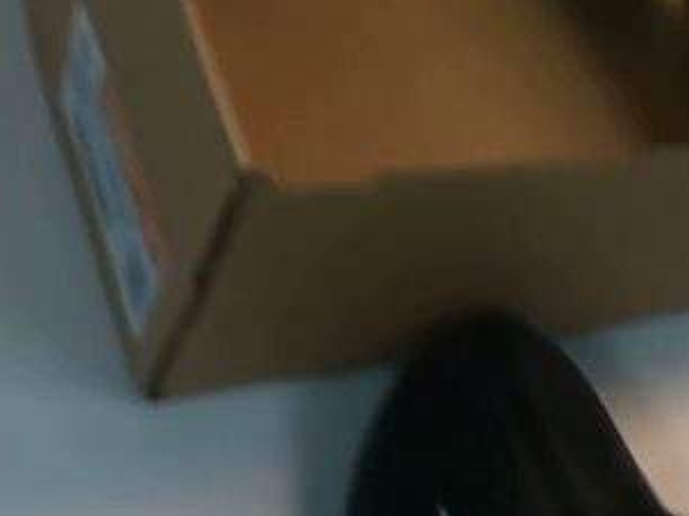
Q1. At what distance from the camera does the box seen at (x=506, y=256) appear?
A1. About 43.1 cm.

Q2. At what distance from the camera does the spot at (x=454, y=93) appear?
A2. About 56.5 cm.

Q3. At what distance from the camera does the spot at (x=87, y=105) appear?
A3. About 45.5 cm.

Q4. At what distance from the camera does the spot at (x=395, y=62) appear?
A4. About 56.6 cm.

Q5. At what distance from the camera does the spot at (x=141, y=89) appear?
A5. About 40.7 cm.

